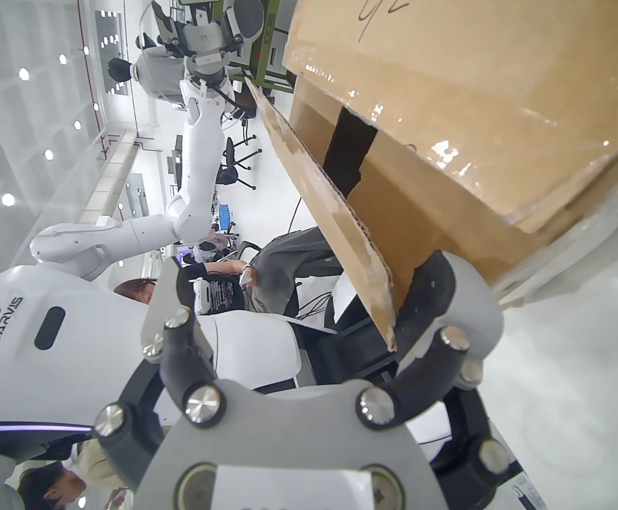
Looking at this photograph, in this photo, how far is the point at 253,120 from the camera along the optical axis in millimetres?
3102

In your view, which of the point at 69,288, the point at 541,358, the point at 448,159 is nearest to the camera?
the point at 448,159

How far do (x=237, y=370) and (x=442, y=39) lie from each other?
1.696 feet

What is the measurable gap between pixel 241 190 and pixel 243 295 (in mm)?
2970

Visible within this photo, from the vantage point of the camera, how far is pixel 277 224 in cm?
255.7

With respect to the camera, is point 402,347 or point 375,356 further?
point 375,356

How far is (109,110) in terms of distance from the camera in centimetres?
479.9

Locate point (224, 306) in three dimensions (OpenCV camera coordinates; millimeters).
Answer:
(-383, 296, 1153)

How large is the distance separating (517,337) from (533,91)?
257mm

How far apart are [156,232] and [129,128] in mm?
6289

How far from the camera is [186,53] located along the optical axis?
31.5cm

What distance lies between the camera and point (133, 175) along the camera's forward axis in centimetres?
504.0

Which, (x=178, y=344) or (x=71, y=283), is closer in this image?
(x=178, y=344)

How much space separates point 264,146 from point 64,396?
2916 mm

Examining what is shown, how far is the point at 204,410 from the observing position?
5.3 cm

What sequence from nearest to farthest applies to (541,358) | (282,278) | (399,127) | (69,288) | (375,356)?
(399,127) < (541,358) < (69,288) < (375,356) < (282,278)

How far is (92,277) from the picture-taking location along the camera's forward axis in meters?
0.512

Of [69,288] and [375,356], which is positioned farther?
[375,356]

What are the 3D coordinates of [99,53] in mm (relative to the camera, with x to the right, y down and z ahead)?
(-4191, -4071, 4345)

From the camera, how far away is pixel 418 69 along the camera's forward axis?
0.107 metres

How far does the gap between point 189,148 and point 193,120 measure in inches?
2.24

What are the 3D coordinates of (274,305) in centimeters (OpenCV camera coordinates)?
(-12.1, 26.9, 106.6)

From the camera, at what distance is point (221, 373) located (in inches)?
16.95
